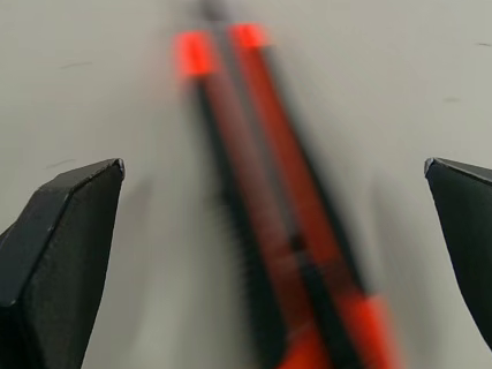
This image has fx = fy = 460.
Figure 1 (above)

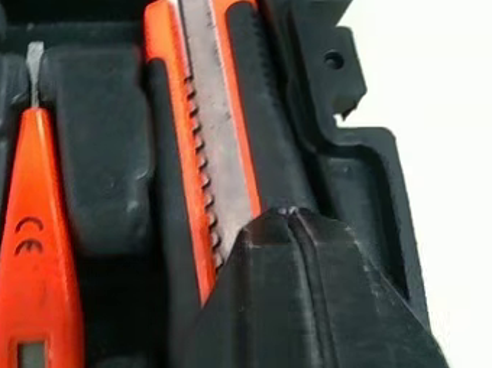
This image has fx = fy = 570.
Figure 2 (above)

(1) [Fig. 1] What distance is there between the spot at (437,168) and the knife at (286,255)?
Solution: About 4.6 centimeters, straight-line.
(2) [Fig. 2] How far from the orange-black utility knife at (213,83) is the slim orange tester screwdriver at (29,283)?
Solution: Somewhere around 5.9 centimeters.
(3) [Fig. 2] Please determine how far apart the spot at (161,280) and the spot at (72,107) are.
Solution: The distance is about 4.2 centimeters.
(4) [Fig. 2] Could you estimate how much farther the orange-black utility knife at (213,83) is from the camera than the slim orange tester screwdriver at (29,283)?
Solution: It's 2.3 centimeters deeper.
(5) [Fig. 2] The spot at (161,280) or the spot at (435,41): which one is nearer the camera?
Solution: The nearer one is the spot at (161,280).
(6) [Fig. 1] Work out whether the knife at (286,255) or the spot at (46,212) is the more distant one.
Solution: I think the knife at (286,255).
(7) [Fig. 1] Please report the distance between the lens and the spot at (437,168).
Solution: About 10.1 centimeters.
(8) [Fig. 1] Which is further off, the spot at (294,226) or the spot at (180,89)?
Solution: I'd go with the spot at (180,89).
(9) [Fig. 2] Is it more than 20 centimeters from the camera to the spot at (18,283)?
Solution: no
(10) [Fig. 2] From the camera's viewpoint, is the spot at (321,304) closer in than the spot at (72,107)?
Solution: yes
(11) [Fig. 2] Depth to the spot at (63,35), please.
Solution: It's about 14.5 centimeters away.
